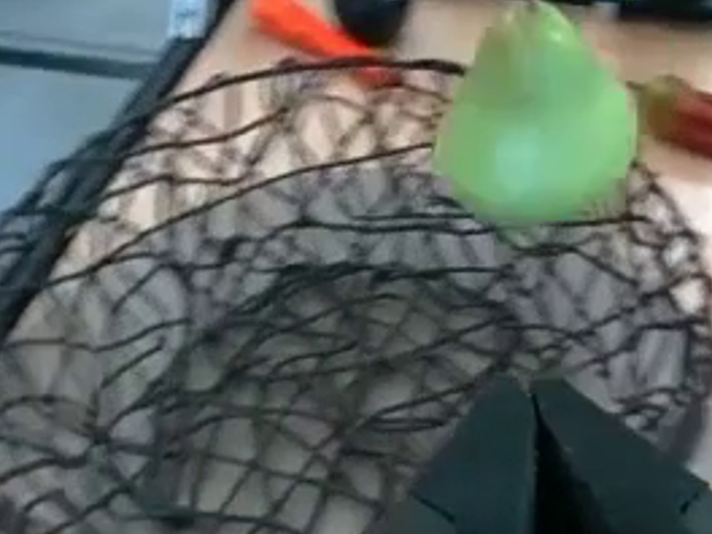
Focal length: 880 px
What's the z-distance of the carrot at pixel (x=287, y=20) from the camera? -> Around 26.4 in.
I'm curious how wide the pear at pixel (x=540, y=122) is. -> Around 2.7 in.
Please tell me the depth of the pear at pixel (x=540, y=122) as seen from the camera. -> Around 12.2 in.
